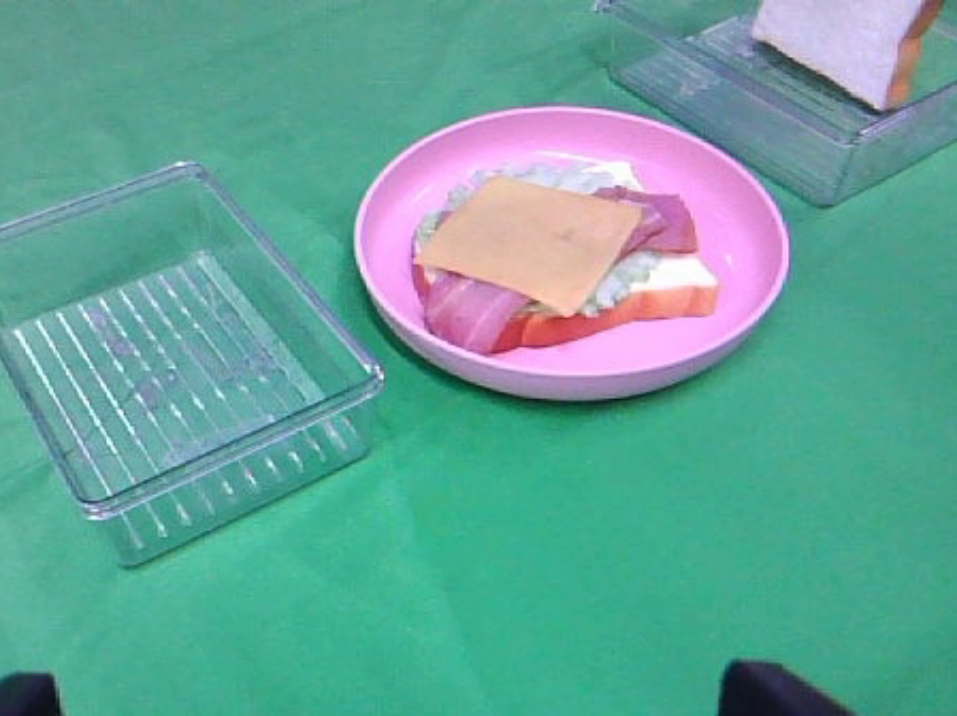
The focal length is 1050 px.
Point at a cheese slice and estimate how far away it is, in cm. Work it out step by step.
Location: (544, 243)
Opposite edges: (458, 209), (610, 263)
Size in pixels = √((610 − 458)² + (263 − 209)²) = 161 px
True size ≈ 8.3 cm
Distance from the camera = focal length × true size ÷ size in pixels = 1050 × 8.3 ÷ 161 = 54.1 cm
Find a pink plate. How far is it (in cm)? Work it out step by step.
Location: (742, 235)
Opposite edges: (357, 253), (787, 253)
Size in pixels = 787 − 357 = 430 px
True size ≈ 20.7 cm
Distance from the camera = focal length × true size ÷ size in pixels = 1050 × 20.7 ÷ 430 = 50.5 cm
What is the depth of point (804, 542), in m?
0.434
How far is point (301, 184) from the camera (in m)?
0.605
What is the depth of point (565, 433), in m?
0.475
